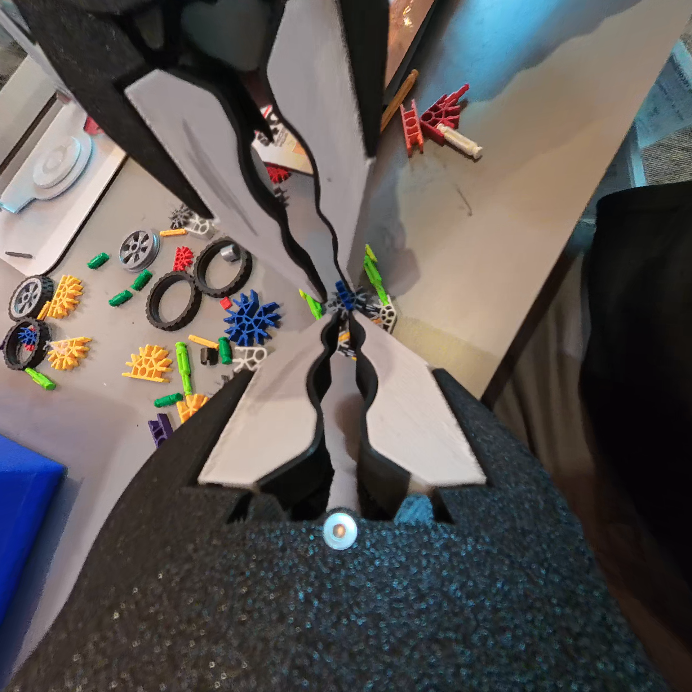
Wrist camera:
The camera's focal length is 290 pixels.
Operator: The spot at pixel (229,471) is less than 11 cm from camera, true? Answer in JSON.
Robot: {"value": true}
Operator: Tell me the distance from the camera to the spot at pixel (250,176). [centimeters] Answer in JSON.
Robot: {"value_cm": 10.6}
Operator: Does the spot at pixel (643,392) fall at a range of less than 40 cm from the camera? Answer in JSON.
Robot: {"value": true}
Operator: From where the camera stands, is the spot at pixel (96,595) or the spot at pixel (633,590) closer? Answer in JSON.
Robot: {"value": "spot at pixel (96,595)"}
Operator: What's the spatial distance between the spot at pixel (643,392) and the spot at pixel (652,112) in centimeters? Answer in JSON.
Robot: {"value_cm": 56.6}
Operator: Find the depth of the spot at pixel (16,321). [centimeters] Answer in JSON.
Robot: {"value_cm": 25.6}
Operator: Could you estimate how far the spot at pixel (652,112) is from the camera in centimeters? Answer in JSON.
Robot: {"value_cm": 44.5}
Operator: What's the as-the-crow-flies distance from the spot at pixel (16,321) to the spot at pixel (229,471) in centimeters? Answer in JSON.
Robot: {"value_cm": 32.9}
